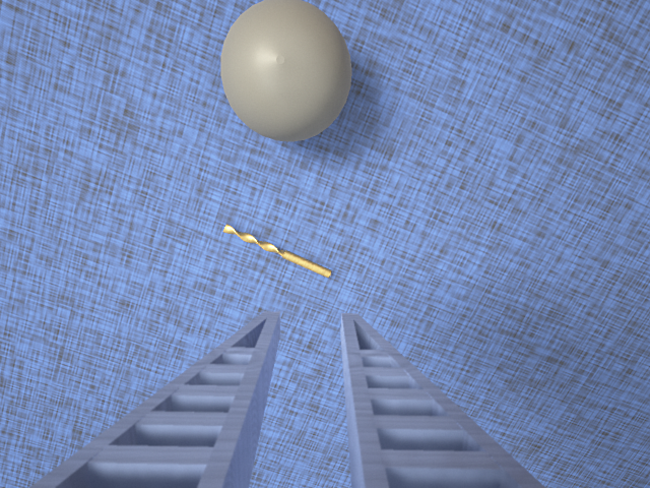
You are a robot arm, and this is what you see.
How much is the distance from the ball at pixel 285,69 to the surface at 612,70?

6.8 inches.

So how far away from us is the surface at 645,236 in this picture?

8.3 inches.

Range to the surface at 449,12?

7.1 inches.

